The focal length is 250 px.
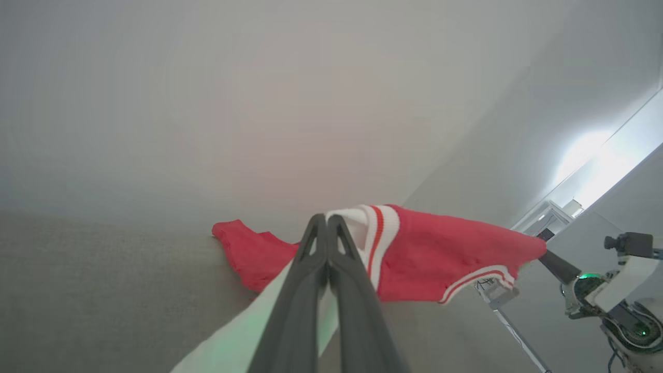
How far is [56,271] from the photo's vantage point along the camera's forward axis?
0.21m

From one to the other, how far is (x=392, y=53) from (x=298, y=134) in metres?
0.20

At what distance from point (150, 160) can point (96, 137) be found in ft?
0.21

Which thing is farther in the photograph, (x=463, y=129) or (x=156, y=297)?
(x=463, y=129)

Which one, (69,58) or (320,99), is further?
(320,99)

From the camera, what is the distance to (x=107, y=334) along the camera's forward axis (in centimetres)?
19.2

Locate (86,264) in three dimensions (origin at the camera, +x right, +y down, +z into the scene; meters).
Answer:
(-0.228, 0.080, 0.228)

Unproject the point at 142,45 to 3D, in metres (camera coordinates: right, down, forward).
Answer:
(-0.209, -0.148, 0.275)

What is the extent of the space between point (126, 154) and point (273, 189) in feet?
0.71

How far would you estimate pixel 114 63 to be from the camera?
10.80 inches

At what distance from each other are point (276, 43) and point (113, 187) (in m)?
0.30

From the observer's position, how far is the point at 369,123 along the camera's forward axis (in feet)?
1.50

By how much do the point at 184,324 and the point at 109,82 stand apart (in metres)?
0.28

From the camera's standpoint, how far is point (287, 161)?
1.428ft

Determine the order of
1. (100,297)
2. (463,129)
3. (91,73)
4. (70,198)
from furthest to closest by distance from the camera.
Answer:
(463,129), (70,198), (91,73), (100,297)

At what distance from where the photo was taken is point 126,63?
27.9 cm

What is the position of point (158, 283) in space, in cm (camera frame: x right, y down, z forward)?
(-17.0, 10.4, 24.8)

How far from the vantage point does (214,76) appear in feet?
1.05

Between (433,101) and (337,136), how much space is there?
0.666ft

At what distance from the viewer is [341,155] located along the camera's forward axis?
47.3cm

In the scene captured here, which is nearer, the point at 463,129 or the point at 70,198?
the point at 70,198

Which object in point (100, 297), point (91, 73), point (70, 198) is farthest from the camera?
point (70, 198)

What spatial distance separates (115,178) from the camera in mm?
343
